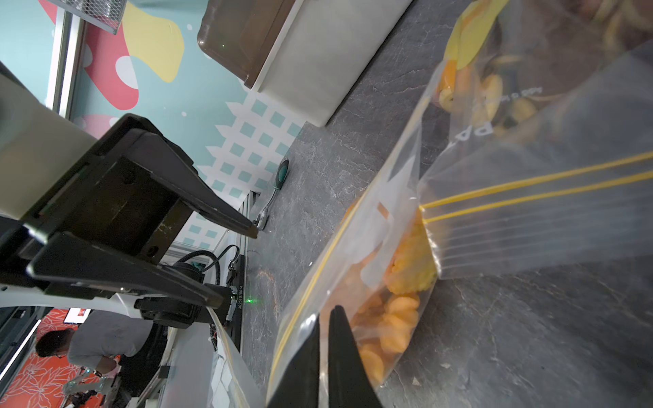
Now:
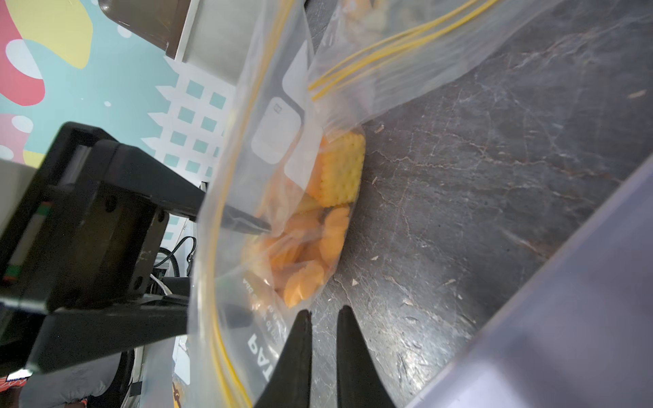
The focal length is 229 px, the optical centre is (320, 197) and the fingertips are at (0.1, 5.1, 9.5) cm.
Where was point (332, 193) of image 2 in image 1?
[402, 280]
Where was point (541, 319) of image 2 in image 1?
out of view
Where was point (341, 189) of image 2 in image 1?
[414, 278]
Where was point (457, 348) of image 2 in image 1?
out of view
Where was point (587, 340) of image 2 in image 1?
out of view
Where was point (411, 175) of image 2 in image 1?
[504, 285]
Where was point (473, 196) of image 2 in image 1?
[600, 352]
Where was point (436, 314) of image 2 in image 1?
out of view
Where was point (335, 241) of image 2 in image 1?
[400, 338]
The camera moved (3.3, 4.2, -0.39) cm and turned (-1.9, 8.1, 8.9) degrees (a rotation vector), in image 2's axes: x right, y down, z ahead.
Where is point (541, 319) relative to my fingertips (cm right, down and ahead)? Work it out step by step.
Match in image 1: out of view, so can't triangulate
Depth: about 9.1 cm
Right of the camera: about 8.9 cm
Down from the camera: about 4.6 cm
Offset = (right, down, depth) - fingertips = (8.9, 4.6, 9.1) - (0.1, 5.1, 9.5) = (8.8, -0.5, -0.4) cm
Between the fingers? no
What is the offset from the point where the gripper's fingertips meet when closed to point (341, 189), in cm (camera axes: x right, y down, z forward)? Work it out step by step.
Match in image 1: (414, 278)
Lens distortion: small, but non-square pixels can throw off triangulation
Depth: about 16.9 cm
Right of the camera = (x - centre x) * depth / focal length = (341 - 320) * 16.9 / 229 = 1.5 cm
Down from the camera = (y - centre y) * depth / focal length = (189 - 197) * 16.9 / 229 = -0.6 cm
Offset = (right, down, depth) - fingertips = (1.5, -0.6, 16.9) - (0.1, 5.1, 9.5) = (1.4, -5.7, 7.4) cm
Between the fingers? no
